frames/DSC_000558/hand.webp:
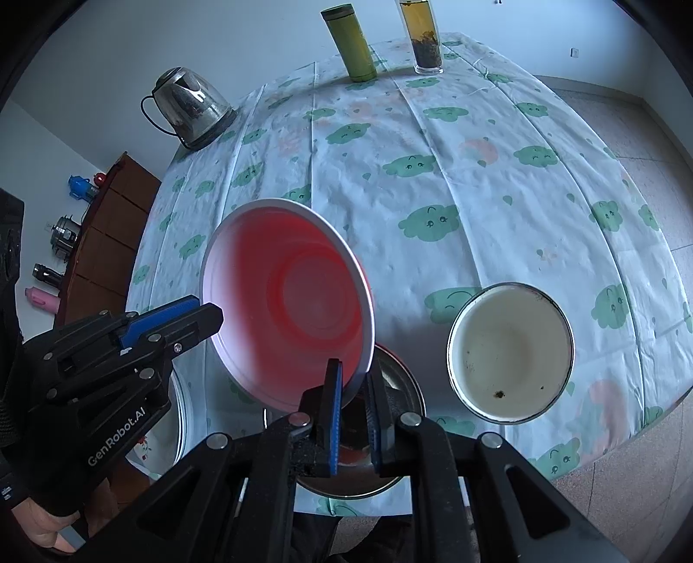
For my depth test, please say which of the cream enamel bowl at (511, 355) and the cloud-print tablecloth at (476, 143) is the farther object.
The cloud-print tablecloth
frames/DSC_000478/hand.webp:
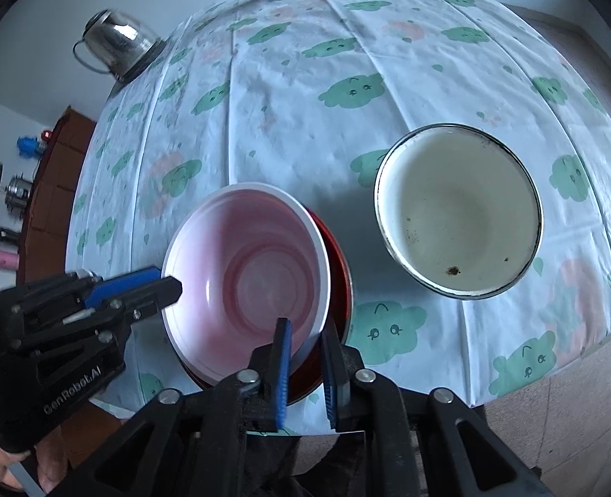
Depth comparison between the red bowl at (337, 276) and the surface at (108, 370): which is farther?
The red bowl at (337, 276)
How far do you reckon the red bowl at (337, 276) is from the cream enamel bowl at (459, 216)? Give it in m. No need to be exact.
0.11 m
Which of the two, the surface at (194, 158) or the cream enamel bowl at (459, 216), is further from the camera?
The surface at (194, 158)
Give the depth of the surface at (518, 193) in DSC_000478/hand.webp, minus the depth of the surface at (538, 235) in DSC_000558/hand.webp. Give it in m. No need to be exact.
-0.11 m
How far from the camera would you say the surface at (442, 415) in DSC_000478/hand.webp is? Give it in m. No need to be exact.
0.05 m
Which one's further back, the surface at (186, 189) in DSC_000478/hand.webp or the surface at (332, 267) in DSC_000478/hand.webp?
The surface at (186, 189) in DSC_000478/hand.webp
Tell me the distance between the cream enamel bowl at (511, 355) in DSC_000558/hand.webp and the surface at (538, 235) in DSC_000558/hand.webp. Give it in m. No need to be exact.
0.13 m
